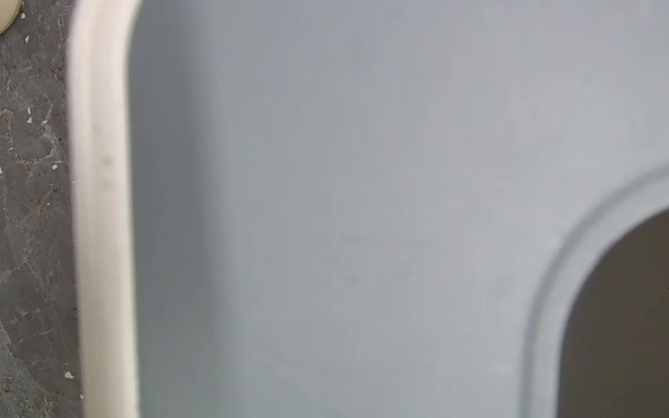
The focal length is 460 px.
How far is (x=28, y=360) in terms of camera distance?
11.76 inches

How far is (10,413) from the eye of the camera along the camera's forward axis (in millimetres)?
301

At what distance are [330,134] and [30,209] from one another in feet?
1.028

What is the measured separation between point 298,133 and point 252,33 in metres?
0.011

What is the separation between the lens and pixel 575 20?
0.051 meters

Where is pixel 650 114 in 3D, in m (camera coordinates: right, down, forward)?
(0.034, -0.009, 0.052)

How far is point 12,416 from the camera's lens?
302 millimetres

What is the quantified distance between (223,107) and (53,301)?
0.312 metres

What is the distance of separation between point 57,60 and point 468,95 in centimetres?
31.1

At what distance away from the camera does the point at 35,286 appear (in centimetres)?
29.5

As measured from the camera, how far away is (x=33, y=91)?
28.6 cm

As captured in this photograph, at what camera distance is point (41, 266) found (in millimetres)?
294

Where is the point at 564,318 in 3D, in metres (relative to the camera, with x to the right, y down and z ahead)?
(0.024, 0.011, 0.049)

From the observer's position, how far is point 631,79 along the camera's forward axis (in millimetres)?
52

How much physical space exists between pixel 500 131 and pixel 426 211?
0.011 m

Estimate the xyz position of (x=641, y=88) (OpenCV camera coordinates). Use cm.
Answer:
(3.3, -1.2, 5.2)

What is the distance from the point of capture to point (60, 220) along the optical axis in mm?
292

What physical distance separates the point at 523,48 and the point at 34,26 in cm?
32.4
